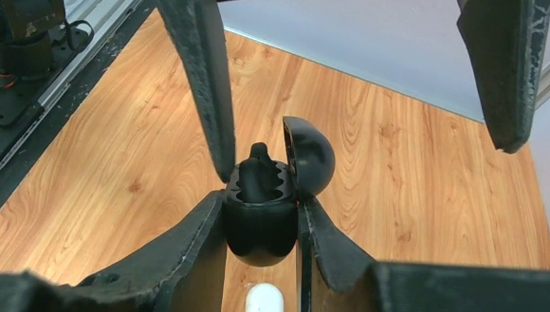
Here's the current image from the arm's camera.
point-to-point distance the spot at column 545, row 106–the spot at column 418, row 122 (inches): 10
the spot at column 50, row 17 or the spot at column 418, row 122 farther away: spot at column 418, row 122
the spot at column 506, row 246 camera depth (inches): 23
